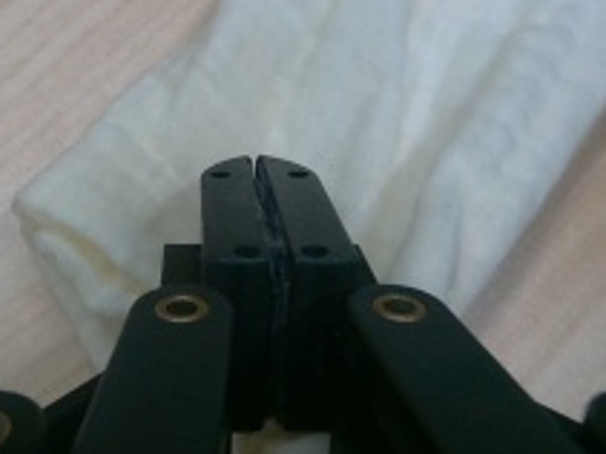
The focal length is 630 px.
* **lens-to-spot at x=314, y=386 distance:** 8 cm
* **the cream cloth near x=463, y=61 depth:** 12 cm
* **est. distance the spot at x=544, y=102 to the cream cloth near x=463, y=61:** 2 cm
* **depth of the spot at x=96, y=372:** 10 cm
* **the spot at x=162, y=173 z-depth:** 10 cm
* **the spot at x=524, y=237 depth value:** 13 cm
